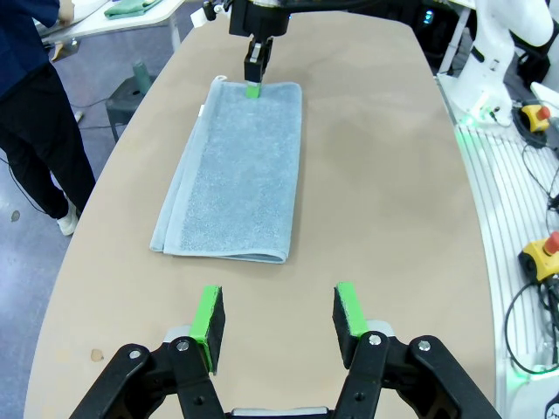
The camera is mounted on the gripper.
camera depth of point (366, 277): 37.6 centimetres
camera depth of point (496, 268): 52.7 centimetres
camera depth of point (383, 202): 43.4 centimetres
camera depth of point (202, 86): 57.0 centimetres
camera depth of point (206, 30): 70.5 centimetres
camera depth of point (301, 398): 30.2 centimetres
